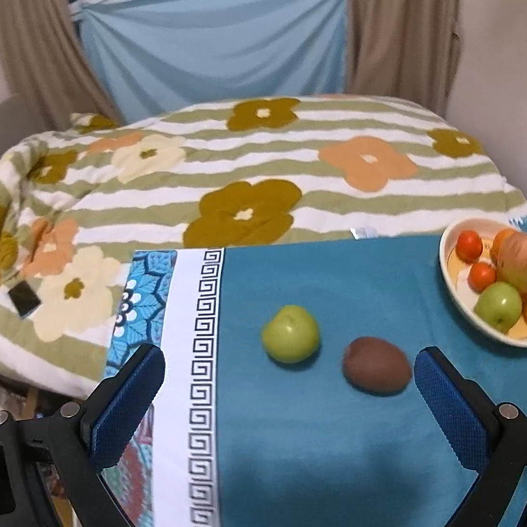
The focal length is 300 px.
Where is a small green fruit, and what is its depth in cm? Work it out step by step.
Position in the image: (291, 334)
Opposite edges: (270, 357), (312, 316)
Size in the image = sqrt((312 - 270)**2 + (357 - 316)**2) = 59 px
Physical size ~ 5.2 cm
Distance = focal length * physical size / size in the image = 300 * 5.2 / 59 = 26.4 cm
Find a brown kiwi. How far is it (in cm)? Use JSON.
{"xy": [378, 366], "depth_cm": 23.5}
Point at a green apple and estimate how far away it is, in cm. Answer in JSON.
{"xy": [499, 305], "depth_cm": 24.4}
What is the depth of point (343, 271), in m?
0.344
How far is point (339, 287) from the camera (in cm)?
32.9
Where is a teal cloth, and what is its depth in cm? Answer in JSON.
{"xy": [341, 449], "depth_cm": 21.9}
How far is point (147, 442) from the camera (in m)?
0.217
